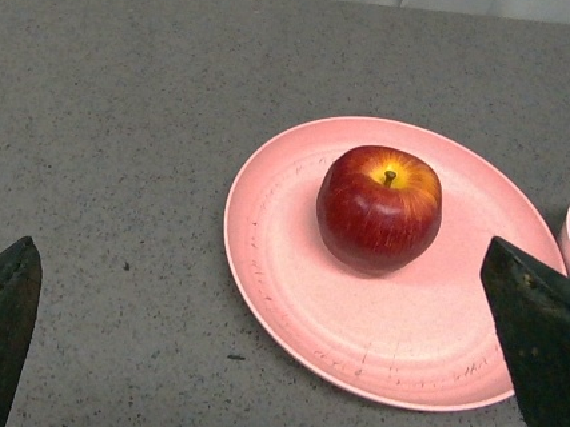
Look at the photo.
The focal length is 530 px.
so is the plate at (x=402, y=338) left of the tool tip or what no
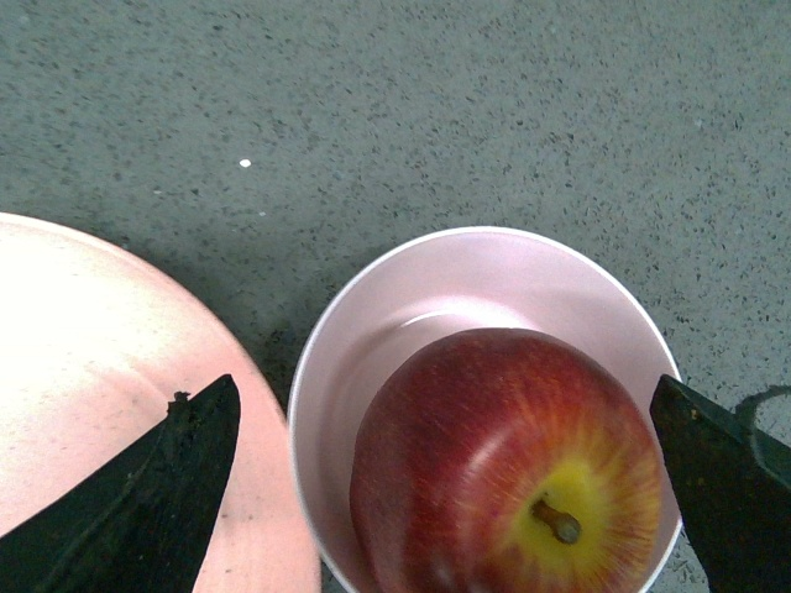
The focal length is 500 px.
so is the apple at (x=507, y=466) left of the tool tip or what no
